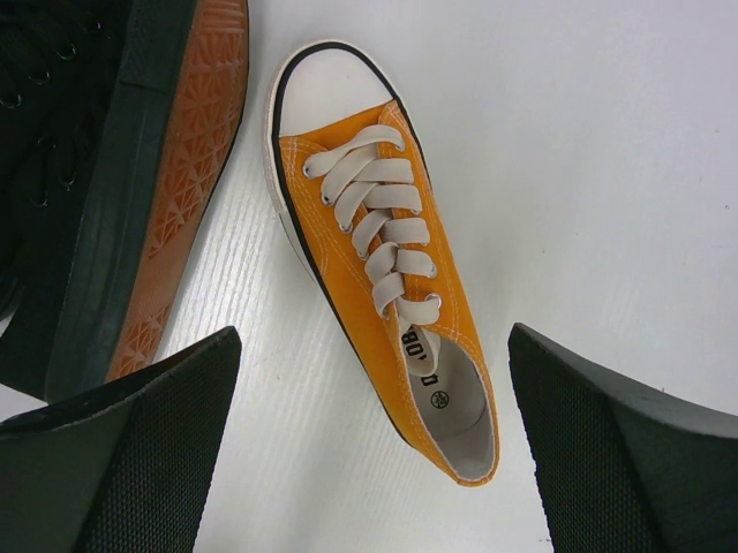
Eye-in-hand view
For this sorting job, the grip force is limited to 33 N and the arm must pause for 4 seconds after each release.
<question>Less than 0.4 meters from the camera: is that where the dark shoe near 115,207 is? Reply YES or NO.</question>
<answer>YES.</answer>
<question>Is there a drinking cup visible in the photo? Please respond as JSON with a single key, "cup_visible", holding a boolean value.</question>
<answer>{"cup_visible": false}</answer>
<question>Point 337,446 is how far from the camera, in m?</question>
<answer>Approximately 0.296 meters.</answer>
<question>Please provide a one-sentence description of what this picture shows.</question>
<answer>An orange canvas sneaker with pale laces lies on a white surface between two dark gripper fingers, with part of a dark shoe with a brown sole visible at the left.</answer>
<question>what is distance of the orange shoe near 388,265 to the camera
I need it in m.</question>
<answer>Approximately 0.220 meters.</answer>
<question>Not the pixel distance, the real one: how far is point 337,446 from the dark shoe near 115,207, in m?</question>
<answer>Approximately 0.196 meters.</answer>
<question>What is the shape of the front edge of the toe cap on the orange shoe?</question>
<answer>The front edge of the toe cap is rounded.</answer>
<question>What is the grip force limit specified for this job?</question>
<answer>33 N</answer>
